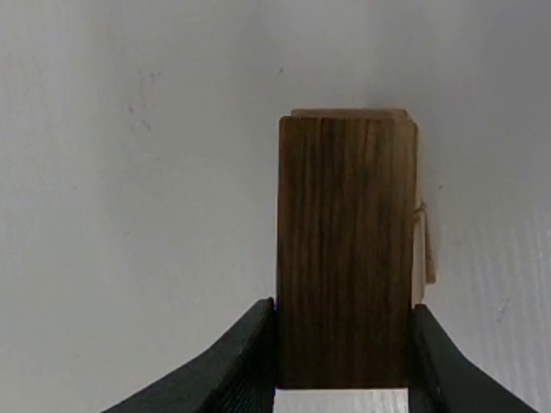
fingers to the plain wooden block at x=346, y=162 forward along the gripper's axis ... 0.02 m.
